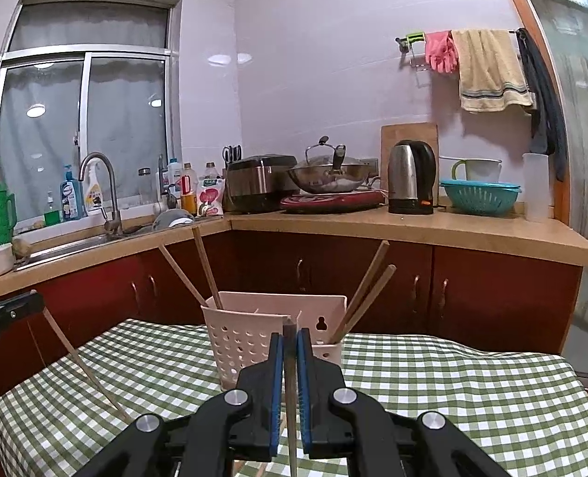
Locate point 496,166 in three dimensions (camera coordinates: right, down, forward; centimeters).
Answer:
(66.4, -25.7, 74.8)

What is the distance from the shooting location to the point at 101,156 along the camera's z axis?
97.9 centimetres

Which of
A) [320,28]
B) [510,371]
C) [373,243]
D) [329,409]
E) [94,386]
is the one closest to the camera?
[329,409]

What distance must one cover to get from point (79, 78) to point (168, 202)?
960mm

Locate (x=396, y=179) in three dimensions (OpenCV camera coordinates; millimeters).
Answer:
(315, -188, 836)

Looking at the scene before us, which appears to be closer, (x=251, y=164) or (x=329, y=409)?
(x=329, y=409)

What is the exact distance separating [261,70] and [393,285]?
1532mm

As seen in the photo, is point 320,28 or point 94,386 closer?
point 94,386

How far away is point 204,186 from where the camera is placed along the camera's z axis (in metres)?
1.303

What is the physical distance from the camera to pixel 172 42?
4.517 ft

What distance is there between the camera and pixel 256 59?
156.7cm

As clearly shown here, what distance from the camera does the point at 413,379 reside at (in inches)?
14.47

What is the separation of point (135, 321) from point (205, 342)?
254 mm

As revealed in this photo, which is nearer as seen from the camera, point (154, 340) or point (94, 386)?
point (94, 386)

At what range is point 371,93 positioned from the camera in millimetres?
1162

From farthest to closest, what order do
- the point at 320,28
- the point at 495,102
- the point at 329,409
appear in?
the point at 320,28
the point at 495,102
the point at 329,409

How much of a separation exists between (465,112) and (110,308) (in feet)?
4.698

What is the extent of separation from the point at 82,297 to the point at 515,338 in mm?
1123

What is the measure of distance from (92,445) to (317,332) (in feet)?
1.192

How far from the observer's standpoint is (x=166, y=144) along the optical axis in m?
1.549

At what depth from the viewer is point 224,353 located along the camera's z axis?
359 mm

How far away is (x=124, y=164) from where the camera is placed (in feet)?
4.510

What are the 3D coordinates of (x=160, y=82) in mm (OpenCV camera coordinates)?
(-838, -1029, 1493)
